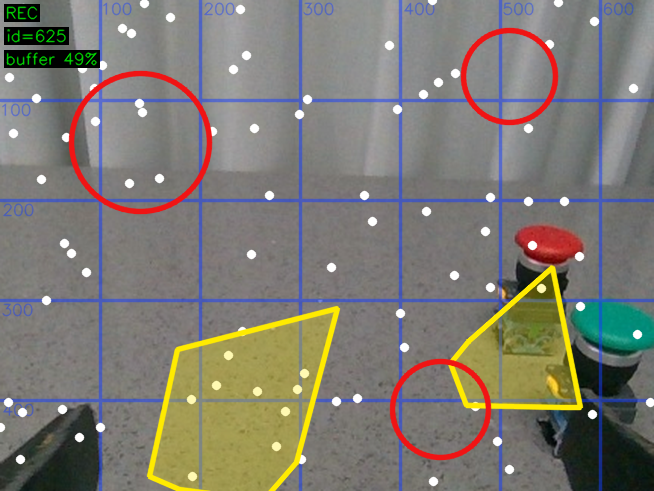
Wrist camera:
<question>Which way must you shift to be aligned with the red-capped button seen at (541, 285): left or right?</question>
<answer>right</answer>
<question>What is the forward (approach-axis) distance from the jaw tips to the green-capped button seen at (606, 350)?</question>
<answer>15 centimetres</answer>
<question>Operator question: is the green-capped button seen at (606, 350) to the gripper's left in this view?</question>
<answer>no</answer>
